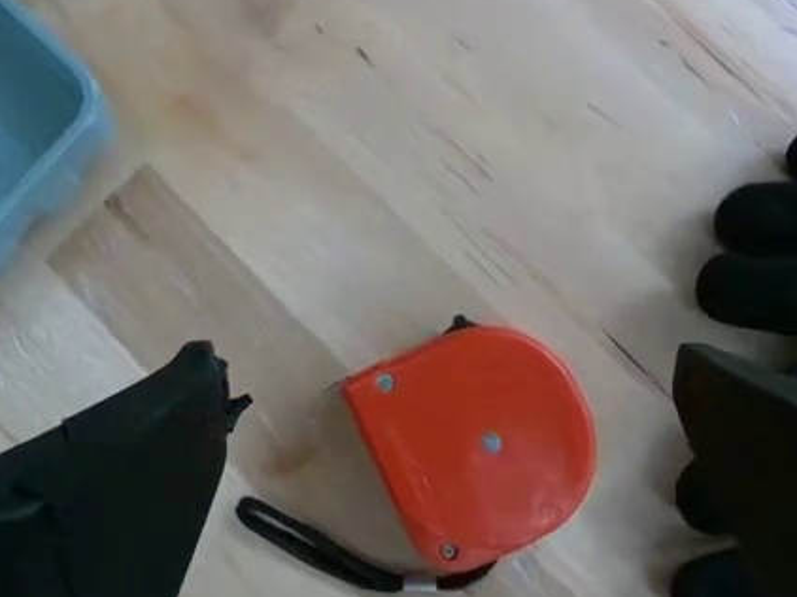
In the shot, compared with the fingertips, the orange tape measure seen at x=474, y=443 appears lower.
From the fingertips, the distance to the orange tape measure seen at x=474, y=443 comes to 5.9 cm.
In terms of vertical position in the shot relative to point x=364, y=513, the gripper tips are further up.
